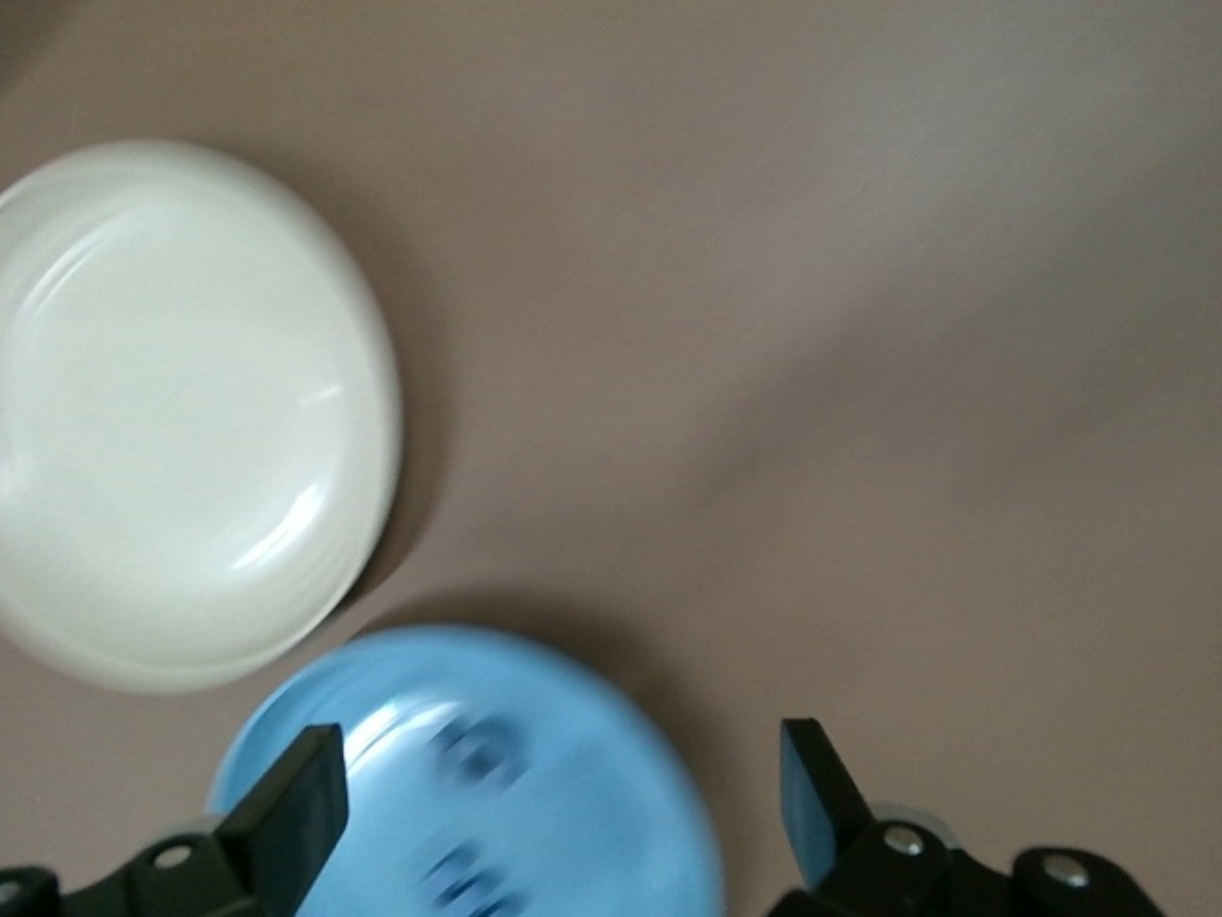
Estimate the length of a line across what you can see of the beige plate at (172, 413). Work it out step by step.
True span ≈ 22.7 cm
Edges: (201, 148), (201, 688)
Span in pixels = 688 − 148 = 540 px
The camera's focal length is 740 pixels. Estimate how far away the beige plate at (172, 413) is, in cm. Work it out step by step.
Depth = focal length × true span / span in pixels = 740 × 22.7 / 540 = 31.1 cm
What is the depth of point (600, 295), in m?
0.273
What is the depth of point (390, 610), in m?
0.303
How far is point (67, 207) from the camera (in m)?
0.301
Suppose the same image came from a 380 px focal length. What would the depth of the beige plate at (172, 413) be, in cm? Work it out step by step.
Depth = focal length × true span / span in pixels = 380 × 22.7 / 540 = 16.0 cm
